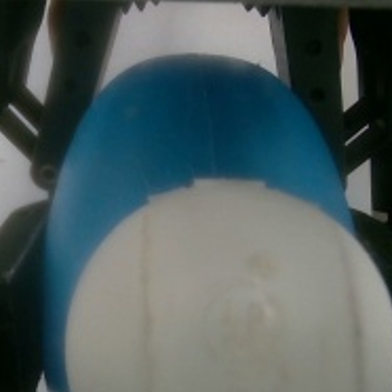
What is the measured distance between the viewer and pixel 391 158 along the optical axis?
436 mm

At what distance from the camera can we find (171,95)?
73 mm

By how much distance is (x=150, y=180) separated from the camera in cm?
6.5

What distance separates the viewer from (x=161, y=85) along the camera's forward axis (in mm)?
75

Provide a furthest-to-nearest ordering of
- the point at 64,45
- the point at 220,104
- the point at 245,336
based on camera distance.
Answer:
the point at 64,45 → the point at 220,104 → the point at 245,336

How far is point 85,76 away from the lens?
9.8 cm

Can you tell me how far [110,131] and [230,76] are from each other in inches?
0.87

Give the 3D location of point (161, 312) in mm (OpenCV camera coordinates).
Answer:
(-4, 13, 51)

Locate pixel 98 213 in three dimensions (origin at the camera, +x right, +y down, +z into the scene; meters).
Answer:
(-0.015, 0.003, 0.066)

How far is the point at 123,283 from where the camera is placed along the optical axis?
53mm

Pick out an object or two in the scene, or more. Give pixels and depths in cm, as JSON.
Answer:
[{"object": "white cap", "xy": [233, 329], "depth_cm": 5.1}]

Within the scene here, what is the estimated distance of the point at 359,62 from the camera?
0.112m

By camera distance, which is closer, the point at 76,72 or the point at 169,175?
the point at 169,175

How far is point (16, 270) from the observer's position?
72 millimetres

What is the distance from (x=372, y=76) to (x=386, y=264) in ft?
0.156

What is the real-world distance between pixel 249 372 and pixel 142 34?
0.272m

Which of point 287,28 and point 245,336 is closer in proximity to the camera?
point 245,336
